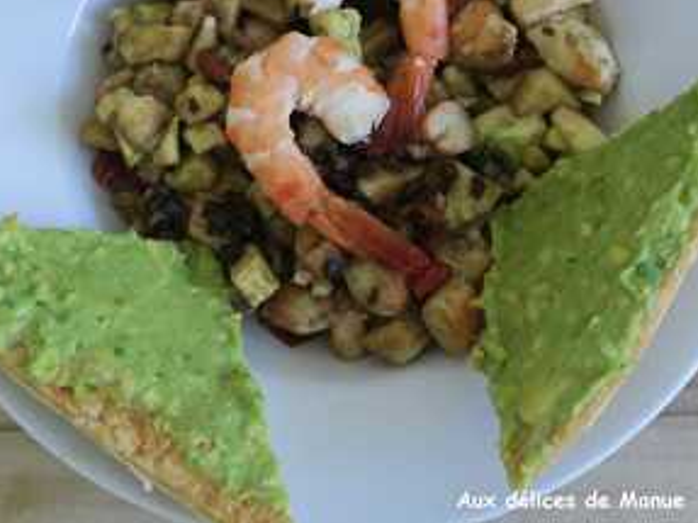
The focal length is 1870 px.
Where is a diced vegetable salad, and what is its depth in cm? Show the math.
Position in the image: (417, 188)
Opposite edges: (86, 144), (611, 86)
Apparent size = sqrt((611 - 86)**2 + (144 - 86)**2) = 528 px
Actual size ~ 13.2 cm
Distance = focal length * actual size / apparent size = 1870 * 13.2 / 528 = 46.8 cm
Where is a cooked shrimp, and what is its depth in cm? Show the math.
Position in the image: (290, 169)
Opposite edges: (263, 49), (419, 295)
Apparent size = sqrt((419 - 263)**2 + (295 - 49)**2) = 291 px
Actual size ~ 7.1 cm
Distance = focal length * actual size / apparent size = 1870 * 7.1 / 291 = 45.6 cm
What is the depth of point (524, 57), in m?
0.480
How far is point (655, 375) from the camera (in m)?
0.436
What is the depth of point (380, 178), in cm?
46.6
